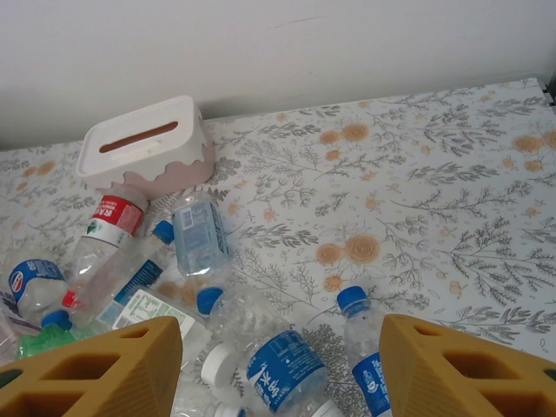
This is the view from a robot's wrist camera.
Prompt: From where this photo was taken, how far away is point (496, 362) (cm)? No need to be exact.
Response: 7 cm

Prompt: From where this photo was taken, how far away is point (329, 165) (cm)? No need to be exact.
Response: 50 cm

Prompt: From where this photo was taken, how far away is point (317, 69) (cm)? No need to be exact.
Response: 58 cm

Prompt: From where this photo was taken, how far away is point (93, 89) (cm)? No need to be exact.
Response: 66 cm

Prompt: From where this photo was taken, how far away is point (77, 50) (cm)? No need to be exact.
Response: 60 cm

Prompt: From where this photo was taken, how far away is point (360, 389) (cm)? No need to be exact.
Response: 33 cm

